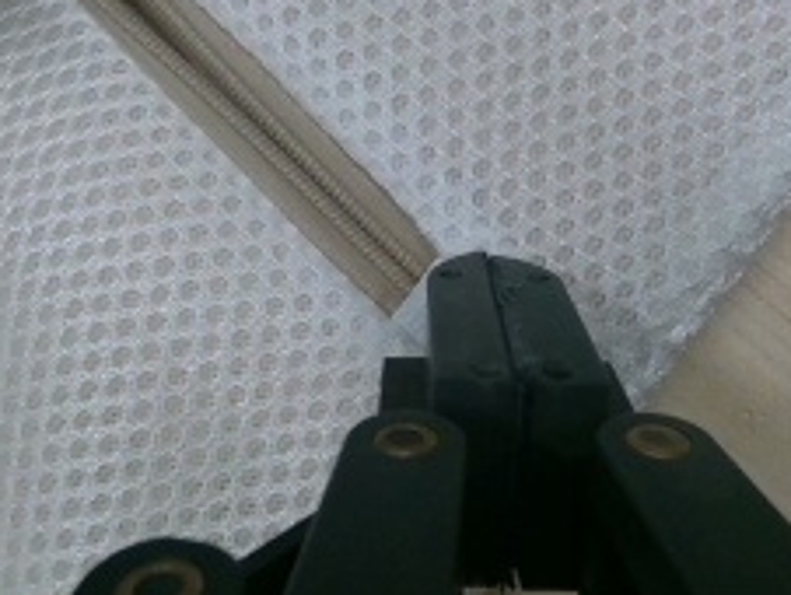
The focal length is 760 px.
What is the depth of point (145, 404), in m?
0.115
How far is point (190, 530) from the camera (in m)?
0.104
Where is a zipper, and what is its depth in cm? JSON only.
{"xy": [344, 211], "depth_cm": 11.4}
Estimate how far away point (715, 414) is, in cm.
10.5
